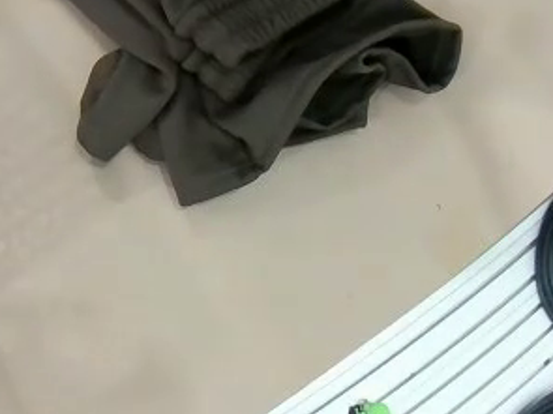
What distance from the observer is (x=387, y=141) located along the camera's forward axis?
0.526 m

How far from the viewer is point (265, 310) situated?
503 millimetres

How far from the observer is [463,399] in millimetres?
679

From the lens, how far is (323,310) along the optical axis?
510mm

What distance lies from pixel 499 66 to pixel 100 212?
0.348m

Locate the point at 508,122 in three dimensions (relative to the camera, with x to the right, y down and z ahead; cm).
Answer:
(19.7, -6.9, 54.6)

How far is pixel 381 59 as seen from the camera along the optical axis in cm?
46.8

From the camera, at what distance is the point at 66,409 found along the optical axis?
47.3cm

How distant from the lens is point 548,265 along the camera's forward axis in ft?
2.249

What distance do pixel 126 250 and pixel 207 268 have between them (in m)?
0.061

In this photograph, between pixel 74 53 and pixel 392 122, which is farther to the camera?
pixel 392 122

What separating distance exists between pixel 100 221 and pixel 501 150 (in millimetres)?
327

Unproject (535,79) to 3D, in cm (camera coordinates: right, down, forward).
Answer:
(22.7, -10.8, 55.4)

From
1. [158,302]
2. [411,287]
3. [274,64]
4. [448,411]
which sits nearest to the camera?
[274,64]

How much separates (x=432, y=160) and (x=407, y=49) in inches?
3.74

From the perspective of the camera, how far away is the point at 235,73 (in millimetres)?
448

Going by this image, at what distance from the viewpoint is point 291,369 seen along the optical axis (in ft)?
1.653

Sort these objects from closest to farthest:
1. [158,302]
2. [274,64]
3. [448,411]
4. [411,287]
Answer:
[274,64], [158,302], [411,287], [448,411]

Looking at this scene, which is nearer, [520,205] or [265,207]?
[265,207]

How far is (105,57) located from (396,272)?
272mm

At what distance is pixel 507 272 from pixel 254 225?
0.327 m

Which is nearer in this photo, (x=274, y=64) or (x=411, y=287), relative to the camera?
(x=274, y=64)

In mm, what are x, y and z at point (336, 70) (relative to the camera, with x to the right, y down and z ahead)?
(42, -92, 453)
